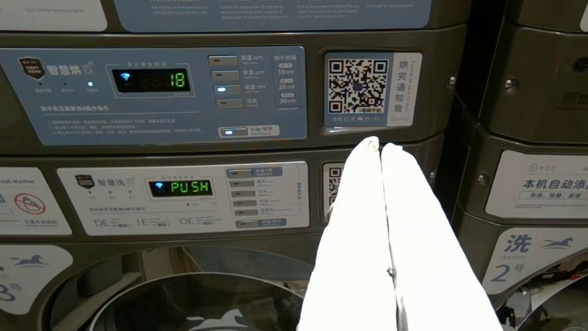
> How long is the control panels at pixel [151, 95] (centimeters)? Tell me briefly.
Physically, the control panels at pixel [151, 95] is about 27.9cm in length.
